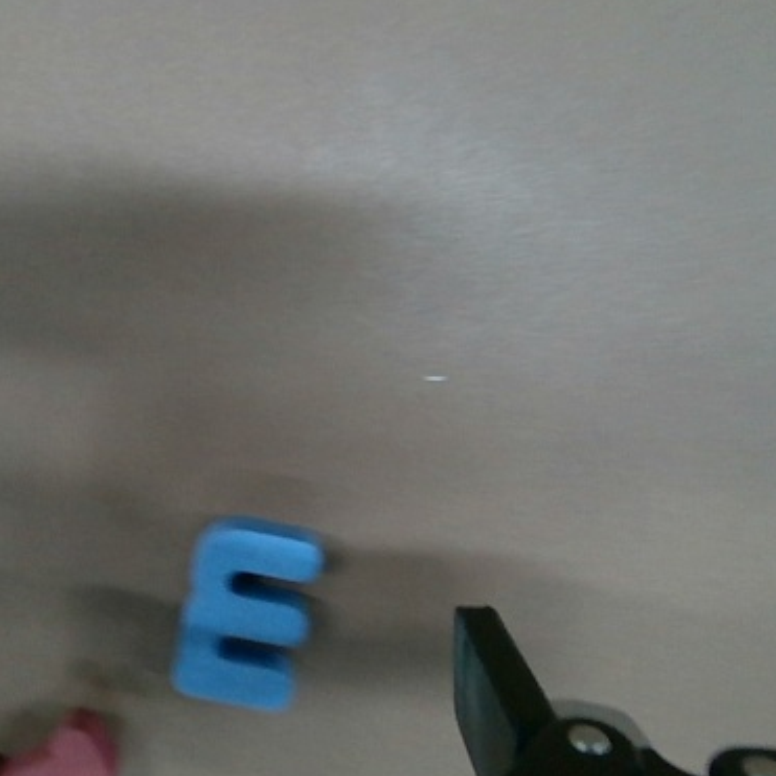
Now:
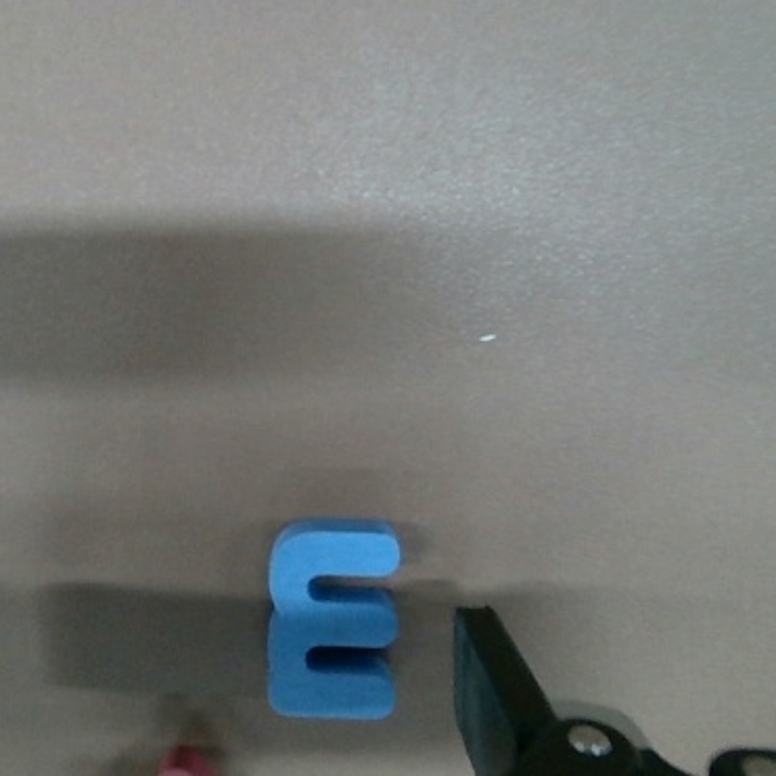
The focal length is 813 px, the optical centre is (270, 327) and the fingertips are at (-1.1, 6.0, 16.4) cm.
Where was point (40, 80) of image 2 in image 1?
[58, 57]
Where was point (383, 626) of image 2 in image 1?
[292, 627]
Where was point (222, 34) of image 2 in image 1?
[239, 48]
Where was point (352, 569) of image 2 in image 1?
[271, 571]
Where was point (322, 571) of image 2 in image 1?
[243, 568]
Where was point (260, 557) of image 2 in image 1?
[186, 545]
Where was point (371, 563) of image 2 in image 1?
[290, 568]
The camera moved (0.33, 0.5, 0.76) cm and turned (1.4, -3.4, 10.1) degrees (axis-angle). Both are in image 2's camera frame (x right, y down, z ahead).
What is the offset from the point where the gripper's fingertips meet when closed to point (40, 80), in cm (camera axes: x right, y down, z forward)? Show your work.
Match in image 1: (58, 57)
Lens distortion: small
Without the rotation = (58, 57) rotated by (-1.4, 3.4, -10.1) degrees = (69, 119)
Shift in y = 119 - 80 = 39 px
Pixels from centre = 119 - 327 = -208 px
Depth = (focal length * move down - pixels from centre * move ahead) / shift = (813 * 0.5 - (-208) * 0.76) / 39 = (406.5 - (-158.08)) / 39 = 564.58 / 39 = 14.5 cm
Right of the camera = (x - centre x) * depth / focal length = (40 - 270) * 14.5 / 813 = -4.1 cm
Down from the camera = (y - centre y) * depth / focal length = (80 - 327) * 14.5 / 813 = -4.4 cm
Offset = (right, down, depth) - fingertips = (-4.1, -4.4, 14.5) - (-1.1, 6.0, 16.4) = (-3.0, -10.4, -1.9) cm
Would closing now pinch that exact spot? no
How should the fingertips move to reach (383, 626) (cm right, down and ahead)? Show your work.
Match in image 1: (292, 627)
Lens distortion: small, but there's too little parallax to triangulate reliably
Estimated depth ~ 14.9 cm
Right of the camera = (x - centre x) * depth / focal length = (383 - 270) * 14.9 / 813 = 2.1 cm
Down from the camera = (y - centre y) * depth / focal length = (626 - 327) * 14.9 / 813 = 5.5 cm
Offset = (right, down, depth) - fingertips = (2.1, 5.5, 14.9) - (-1.1, 6.0, 16.4) = (3.2, -0.5, -1.5) cm
Would closing now pinch that exact spot? maybe
